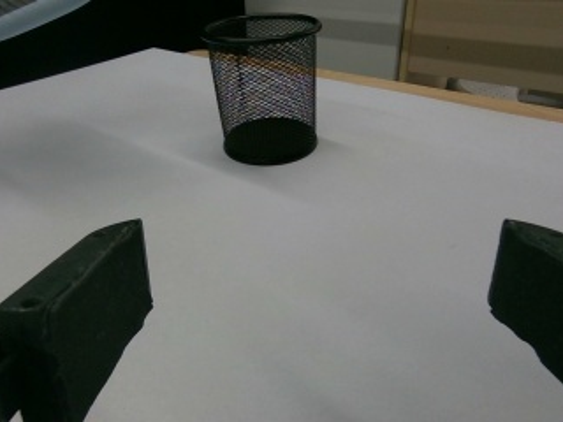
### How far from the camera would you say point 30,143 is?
About 0.370 m.

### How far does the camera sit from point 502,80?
About 1.275 m.

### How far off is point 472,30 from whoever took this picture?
About 1.248 m.

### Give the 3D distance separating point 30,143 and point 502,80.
About 1.391 m.

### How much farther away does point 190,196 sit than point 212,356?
About 0.108 m.

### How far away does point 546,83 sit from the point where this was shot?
About 1.205 m.

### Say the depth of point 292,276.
About 0.209 m.

